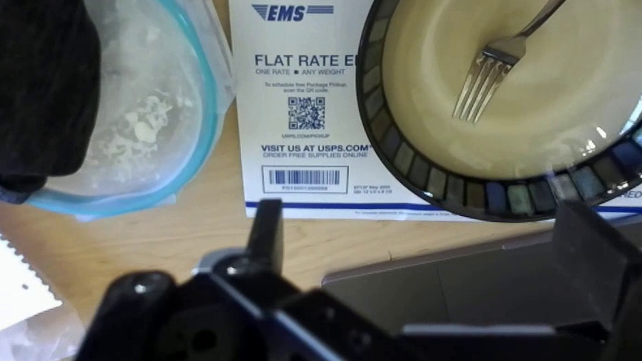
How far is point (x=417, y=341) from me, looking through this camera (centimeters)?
10 cm

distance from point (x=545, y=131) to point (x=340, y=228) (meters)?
0.17 m

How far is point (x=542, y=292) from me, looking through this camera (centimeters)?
43 cm

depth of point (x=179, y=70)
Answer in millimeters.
245 mm

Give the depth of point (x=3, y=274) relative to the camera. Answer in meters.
0.39 m

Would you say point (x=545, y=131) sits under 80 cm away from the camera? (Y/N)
Y

